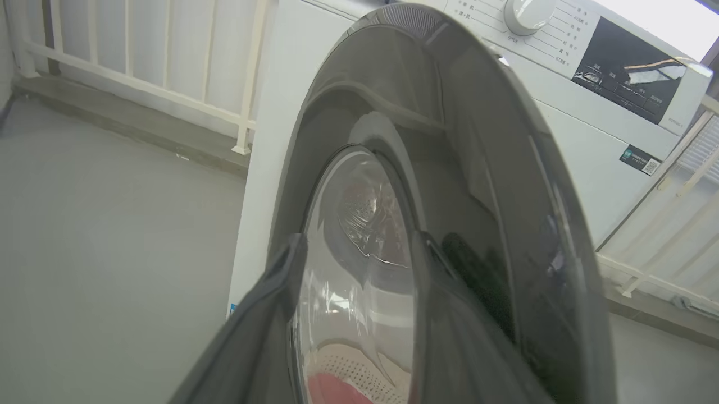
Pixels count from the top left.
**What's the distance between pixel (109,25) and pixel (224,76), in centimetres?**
approx 47.5 centimetres

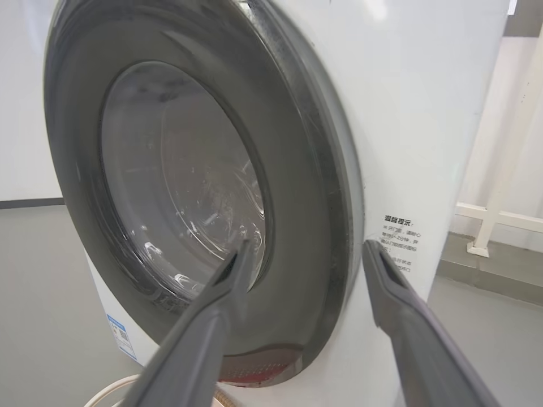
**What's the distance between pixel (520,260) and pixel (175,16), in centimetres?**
approx 121.6 centimetres

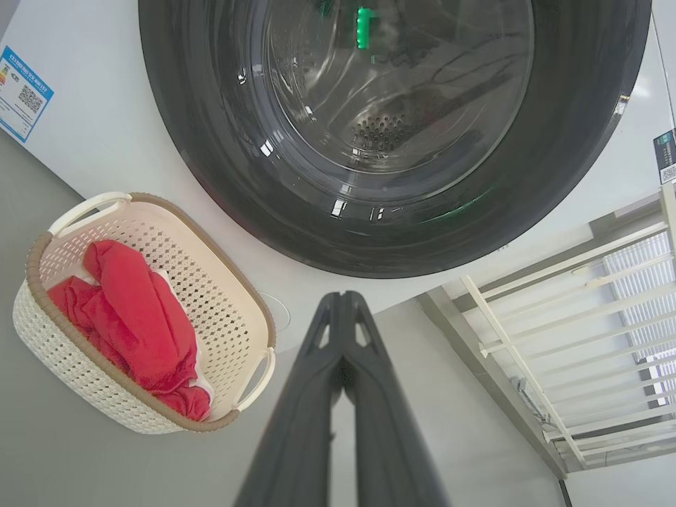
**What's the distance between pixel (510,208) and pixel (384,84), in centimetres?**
approx 20.7 centimetres

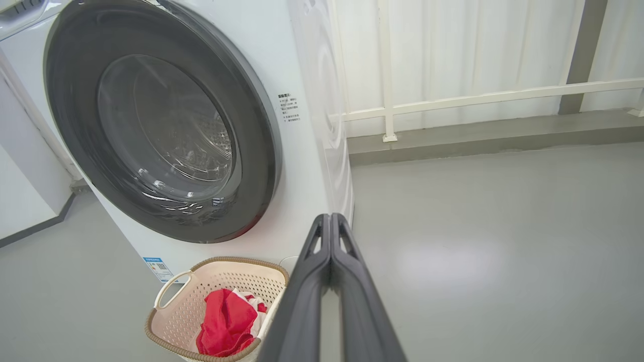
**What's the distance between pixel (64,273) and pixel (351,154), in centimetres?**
approx 130.3 centimetres

